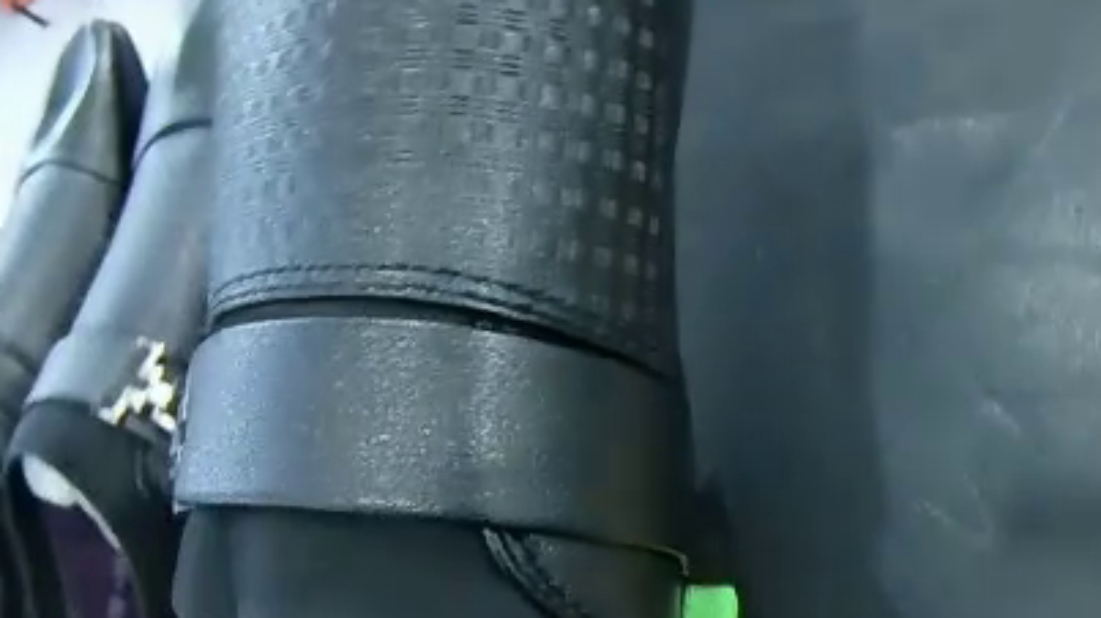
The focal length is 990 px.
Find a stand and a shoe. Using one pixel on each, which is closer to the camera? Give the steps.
Stand: at (987, 304), depth: about 22.0 cm
Shoe: at (454, 168), depth: about 10.8 cm
Compare the depths: 10.8 < 22.0
Closer to the camera: shoe
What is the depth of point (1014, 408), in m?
0.22
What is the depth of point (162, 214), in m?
0.26
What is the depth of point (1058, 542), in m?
0.21
